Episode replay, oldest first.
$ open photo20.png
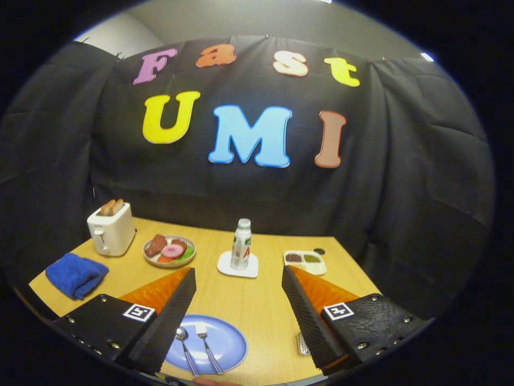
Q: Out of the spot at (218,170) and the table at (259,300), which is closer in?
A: the table at (259,300)
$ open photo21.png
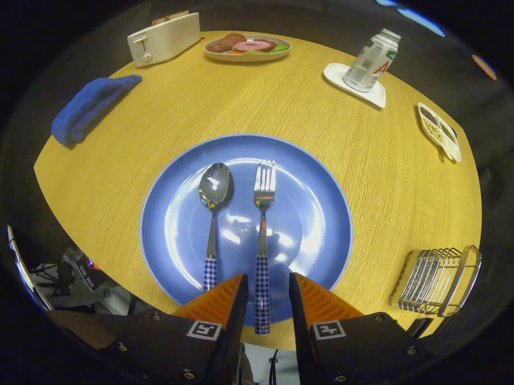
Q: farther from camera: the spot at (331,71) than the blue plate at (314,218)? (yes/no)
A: yes
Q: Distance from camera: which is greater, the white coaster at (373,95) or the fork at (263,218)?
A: the white coaster
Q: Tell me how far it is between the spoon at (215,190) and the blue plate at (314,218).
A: 0.108 meters
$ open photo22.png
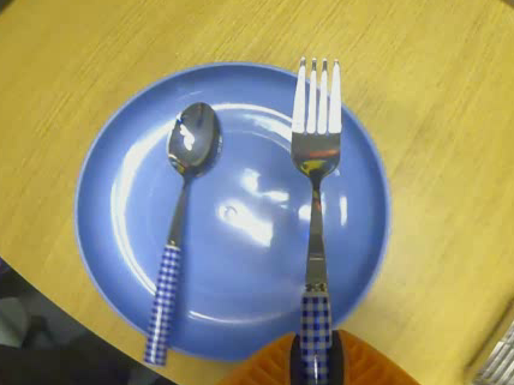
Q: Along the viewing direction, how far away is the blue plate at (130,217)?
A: 0.268 meters
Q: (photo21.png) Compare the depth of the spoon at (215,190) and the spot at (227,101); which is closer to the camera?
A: the spoon at (215,190)
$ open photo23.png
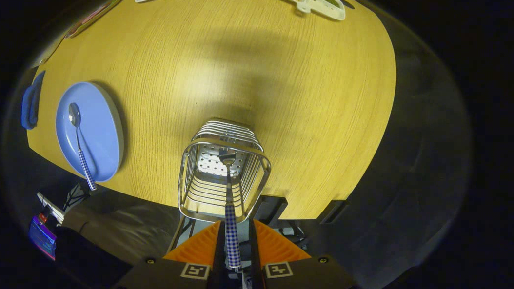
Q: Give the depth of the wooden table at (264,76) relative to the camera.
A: 0.203 meters
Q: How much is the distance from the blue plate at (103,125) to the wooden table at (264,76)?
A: 0.279 meters
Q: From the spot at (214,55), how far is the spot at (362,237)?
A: 0.802 meters
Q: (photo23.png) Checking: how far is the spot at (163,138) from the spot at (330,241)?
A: 0.851 meters
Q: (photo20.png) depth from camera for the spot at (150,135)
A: 0.669 meters
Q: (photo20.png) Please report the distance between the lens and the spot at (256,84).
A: 0.637 meters
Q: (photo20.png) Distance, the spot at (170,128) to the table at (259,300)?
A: 0.826 meters
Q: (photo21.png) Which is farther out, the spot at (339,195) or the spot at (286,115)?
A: the spot at (286,115)
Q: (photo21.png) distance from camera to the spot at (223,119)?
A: 0.243 meters
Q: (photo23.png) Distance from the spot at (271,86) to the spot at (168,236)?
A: 0.561 meters
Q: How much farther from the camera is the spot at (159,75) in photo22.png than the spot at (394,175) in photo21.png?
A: 0.071 meters
